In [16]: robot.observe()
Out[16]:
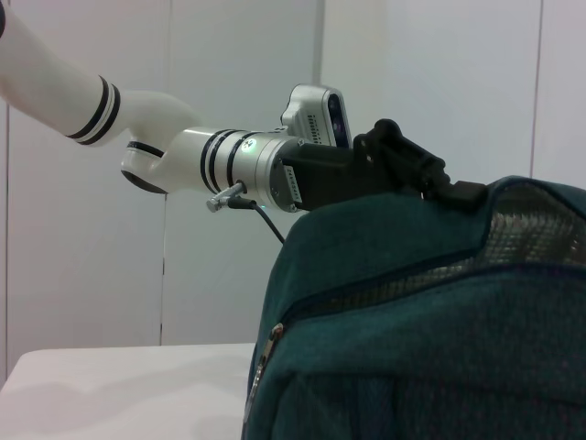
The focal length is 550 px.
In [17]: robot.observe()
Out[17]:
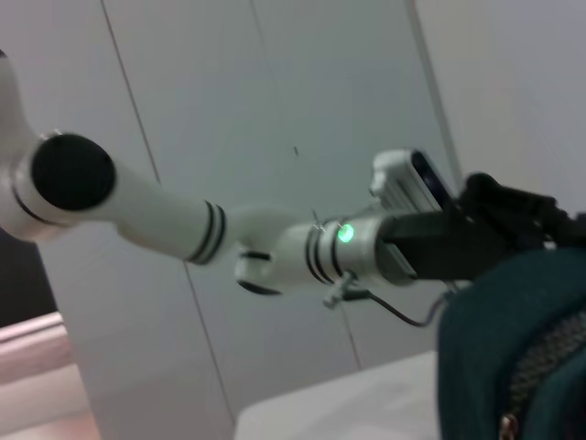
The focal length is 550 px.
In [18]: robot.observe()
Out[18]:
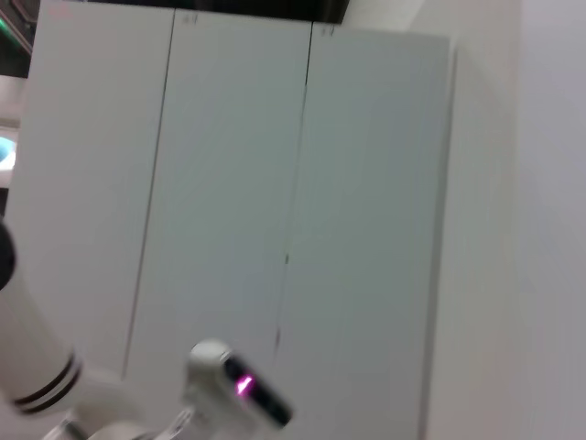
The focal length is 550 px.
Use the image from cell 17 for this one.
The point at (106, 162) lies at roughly 439mm from the camera.
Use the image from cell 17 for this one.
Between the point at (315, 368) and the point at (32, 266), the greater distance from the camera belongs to the point at (32, 266).
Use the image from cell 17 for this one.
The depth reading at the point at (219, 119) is 1146mm.
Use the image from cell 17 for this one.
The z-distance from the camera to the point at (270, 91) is 1144mm.
